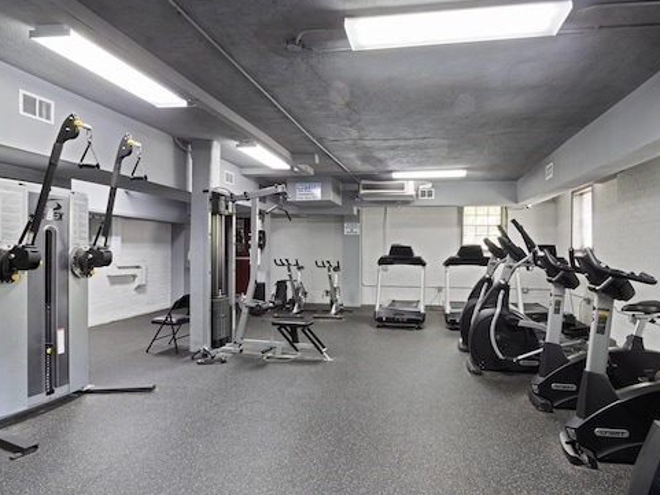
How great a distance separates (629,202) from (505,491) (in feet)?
15.1

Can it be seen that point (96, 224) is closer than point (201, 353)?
No

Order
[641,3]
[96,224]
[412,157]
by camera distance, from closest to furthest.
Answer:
[641,3], [412,157], [96,224]

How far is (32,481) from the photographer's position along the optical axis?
97.2 inches

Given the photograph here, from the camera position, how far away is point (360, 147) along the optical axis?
18.3 feet

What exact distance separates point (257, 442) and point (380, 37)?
9.24 feet

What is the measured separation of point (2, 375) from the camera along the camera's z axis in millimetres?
3287

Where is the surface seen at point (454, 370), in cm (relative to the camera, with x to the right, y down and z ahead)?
(143, 140, 442)

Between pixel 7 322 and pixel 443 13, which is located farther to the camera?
pixel 7 322

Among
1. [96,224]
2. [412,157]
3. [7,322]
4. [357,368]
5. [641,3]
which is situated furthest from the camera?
[96,224]

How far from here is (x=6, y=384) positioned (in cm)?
331

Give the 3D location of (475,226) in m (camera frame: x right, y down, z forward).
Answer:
(3.40, -0.47, 9.08)

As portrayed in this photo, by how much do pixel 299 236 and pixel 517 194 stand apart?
516 centimetres

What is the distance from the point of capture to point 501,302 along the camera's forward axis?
434 cm

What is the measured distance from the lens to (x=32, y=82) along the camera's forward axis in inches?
143

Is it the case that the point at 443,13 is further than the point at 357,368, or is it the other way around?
the point at 357,368

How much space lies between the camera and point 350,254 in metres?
9.54

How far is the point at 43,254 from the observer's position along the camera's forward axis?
12.0 ft

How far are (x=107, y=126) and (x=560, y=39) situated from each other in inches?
168

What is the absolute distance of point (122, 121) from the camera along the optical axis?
4652 mm

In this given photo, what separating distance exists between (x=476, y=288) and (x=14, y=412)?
5342 millimetres

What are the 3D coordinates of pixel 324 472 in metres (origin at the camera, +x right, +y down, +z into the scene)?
(-0.02, 1.35, 2.41)

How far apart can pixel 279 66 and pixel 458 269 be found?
703cm
